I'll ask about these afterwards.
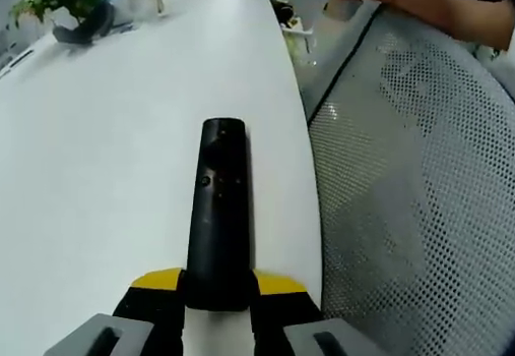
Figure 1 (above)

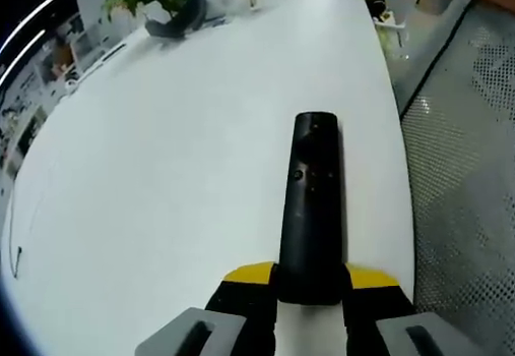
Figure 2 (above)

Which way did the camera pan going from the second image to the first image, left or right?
right
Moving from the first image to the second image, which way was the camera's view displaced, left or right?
left
